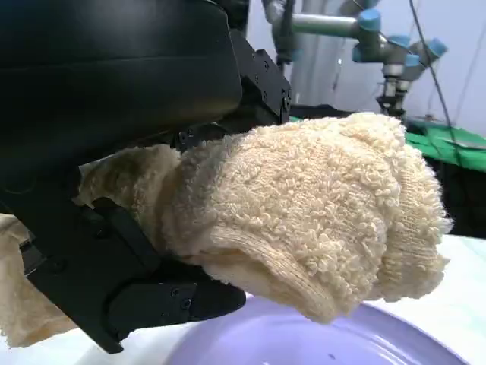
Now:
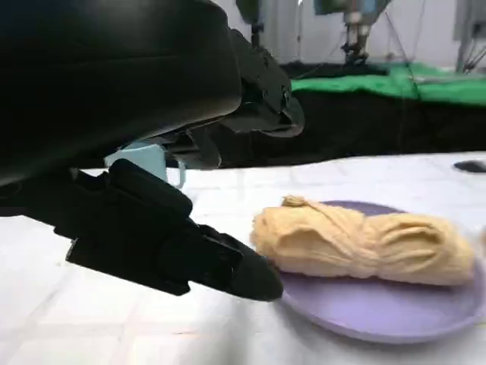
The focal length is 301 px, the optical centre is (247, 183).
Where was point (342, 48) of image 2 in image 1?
[377, 100]
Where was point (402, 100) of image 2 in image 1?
[440, 164]
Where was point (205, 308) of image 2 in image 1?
out of view
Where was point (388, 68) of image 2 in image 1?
[426, 127]
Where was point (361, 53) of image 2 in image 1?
[397, 108]
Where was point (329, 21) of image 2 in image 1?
[367, 71]
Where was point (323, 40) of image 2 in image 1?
[359, 91]
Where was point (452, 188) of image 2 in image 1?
out of view
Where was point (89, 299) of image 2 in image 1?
out of view
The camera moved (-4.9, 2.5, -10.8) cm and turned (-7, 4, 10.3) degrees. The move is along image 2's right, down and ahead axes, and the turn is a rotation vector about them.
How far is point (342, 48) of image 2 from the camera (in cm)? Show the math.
Same point in image 1: (377, 100)
Lens distortion: small
Corrected for the turn = (377, 100) rotated by (7, -4, -10.3) degrees = (338, 41)
Shift in y = 41 - 48 = -7 px, too small to triangulate
Depth ≈ 109.2 cm
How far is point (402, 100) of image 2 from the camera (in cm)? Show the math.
Same point in image 1: (440, 164)
Lens distortion: small
Corrected for the turn = (440, 164) rotated by (7, -4, -10.3) degrees = (406, 96)
Shift in x = 406 - 402 = 4 px, too small to triangulate
Depth ≈ 74.1 cm
